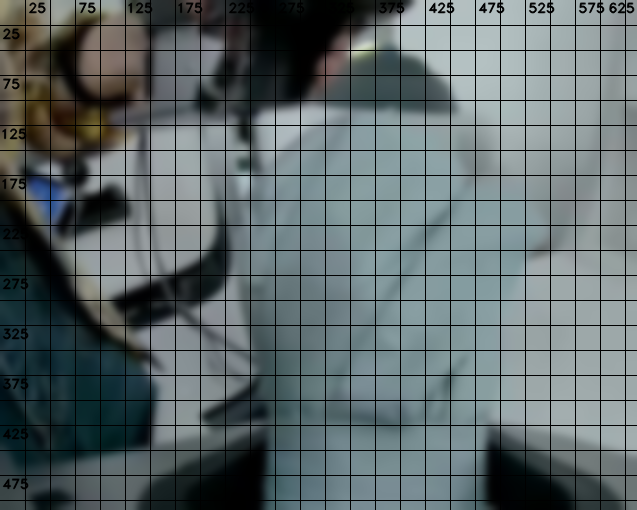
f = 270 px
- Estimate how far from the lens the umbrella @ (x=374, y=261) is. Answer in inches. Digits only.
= 2.9
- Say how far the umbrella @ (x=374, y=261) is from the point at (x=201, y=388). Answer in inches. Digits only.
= 24.9
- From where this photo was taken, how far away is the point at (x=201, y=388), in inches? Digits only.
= 22.2
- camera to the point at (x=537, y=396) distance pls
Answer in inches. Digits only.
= 6.0
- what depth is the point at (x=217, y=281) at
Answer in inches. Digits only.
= 25.3
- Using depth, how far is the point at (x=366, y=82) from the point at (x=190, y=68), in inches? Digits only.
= 19.9
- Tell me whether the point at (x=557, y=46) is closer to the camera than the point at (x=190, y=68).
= no
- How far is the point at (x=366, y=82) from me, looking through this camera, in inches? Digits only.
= 20.9
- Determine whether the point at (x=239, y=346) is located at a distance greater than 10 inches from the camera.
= yes
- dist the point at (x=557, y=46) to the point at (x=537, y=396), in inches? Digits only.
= 30.4
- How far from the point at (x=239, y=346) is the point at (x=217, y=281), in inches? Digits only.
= 6.2
